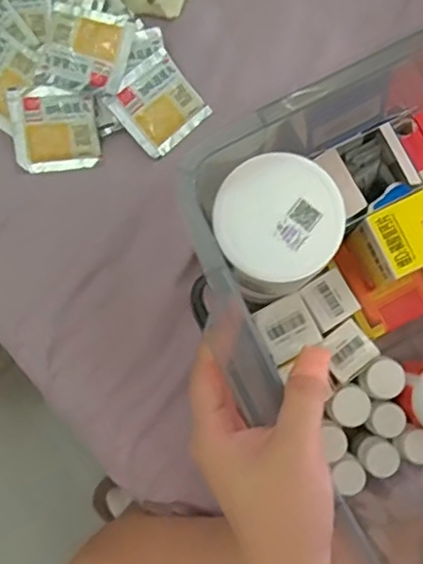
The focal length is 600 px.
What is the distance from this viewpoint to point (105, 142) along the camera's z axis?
20.27 inches

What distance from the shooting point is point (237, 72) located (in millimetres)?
522

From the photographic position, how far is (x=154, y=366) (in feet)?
1.597

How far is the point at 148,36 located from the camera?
50.0 centimetres

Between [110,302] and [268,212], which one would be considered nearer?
[268,212]

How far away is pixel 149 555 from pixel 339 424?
0.168 m

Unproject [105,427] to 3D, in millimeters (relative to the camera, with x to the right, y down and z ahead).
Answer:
(-83, 114, 477)

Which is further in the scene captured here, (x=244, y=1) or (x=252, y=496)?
(x=244, y=1)

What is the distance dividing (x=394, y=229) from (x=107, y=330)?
236 mm

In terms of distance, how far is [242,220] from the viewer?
0.348 m

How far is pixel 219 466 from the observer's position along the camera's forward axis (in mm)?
294

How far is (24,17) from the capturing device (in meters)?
0.499

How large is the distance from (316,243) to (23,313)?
0.831 feet

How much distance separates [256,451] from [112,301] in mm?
235

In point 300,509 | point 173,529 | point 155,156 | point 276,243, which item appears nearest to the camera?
point 300,509

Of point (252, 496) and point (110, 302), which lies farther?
point (110, 302)

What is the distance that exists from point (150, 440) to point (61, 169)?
23.4cm

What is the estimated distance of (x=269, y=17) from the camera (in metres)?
0.523

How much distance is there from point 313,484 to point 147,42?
0.377 metres

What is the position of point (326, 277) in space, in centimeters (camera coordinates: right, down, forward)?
(8.6, -0.3, 44.5)

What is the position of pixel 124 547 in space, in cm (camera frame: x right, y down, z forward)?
(-6.3, 19.3, 44.1)

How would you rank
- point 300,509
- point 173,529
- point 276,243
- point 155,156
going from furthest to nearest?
point 155,156 > point 173,529 > point 276,243 > point 300,509

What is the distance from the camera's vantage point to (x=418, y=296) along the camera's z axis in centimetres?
48.3
